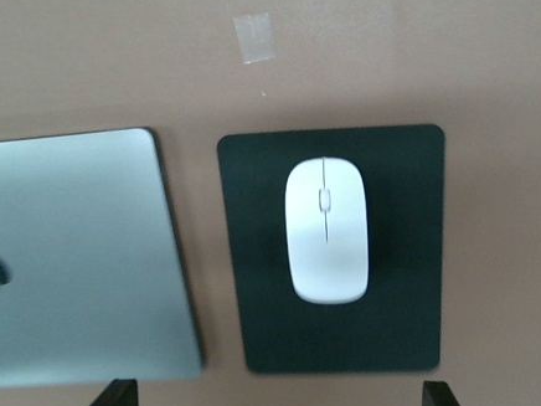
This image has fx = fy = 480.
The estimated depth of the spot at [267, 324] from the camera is 15.6 in.
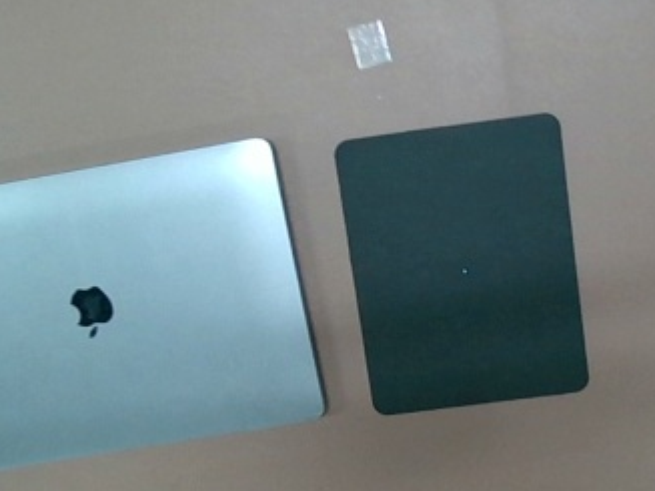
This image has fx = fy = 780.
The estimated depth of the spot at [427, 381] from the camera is 22.8 in.
